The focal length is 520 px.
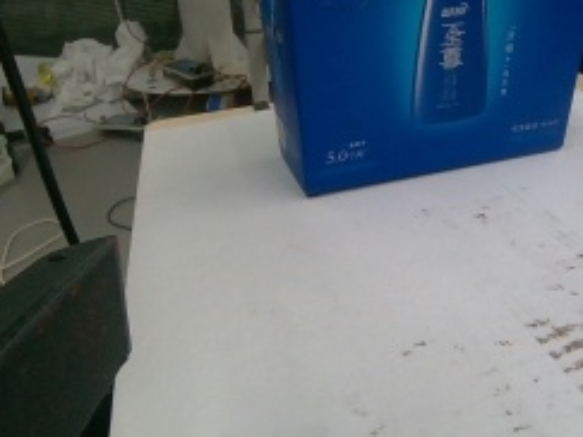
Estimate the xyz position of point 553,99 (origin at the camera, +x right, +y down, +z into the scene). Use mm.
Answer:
(224, -102, 434)

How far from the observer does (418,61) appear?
391 mm

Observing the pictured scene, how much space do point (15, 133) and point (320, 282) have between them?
282.5 centimetres

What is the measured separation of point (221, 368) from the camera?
0.281 m

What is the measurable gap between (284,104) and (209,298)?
181mm

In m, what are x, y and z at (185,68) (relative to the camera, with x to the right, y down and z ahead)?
(-0.543, -0.776, 2.743)

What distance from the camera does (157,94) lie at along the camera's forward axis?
105.02 inches

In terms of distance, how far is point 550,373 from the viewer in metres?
0.252

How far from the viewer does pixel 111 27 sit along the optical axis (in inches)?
120.79

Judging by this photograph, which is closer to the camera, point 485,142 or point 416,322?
point 416,322

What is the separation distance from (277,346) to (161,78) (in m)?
2.638

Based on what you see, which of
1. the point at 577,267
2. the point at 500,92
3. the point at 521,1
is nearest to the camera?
the point at 577,267

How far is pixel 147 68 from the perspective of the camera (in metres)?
2.792

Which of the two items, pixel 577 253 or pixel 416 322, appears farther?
pixel 577 253

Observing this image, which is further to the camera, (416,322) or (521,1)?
(521,1)

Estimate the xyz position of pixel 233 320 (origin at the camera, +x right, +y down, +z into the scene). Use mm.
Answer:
(-34, 61, 313)

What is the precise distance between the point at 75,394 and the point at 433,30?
1.222 ft

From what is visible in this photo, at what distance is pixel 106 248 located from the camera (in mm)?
88

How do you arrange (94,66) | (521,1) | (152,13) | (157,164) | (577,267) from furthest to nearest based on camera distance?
1. (152,13)
2. (94,66)
3. (157,164)
4. (521,1)
5. (577,267)

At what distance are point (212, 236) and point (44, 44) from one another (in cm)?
316.6

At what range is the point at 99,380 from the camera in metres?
0.083

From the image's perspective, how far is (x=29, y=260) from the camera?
1.678 meters

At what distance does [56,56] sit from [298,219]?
10.432 feet
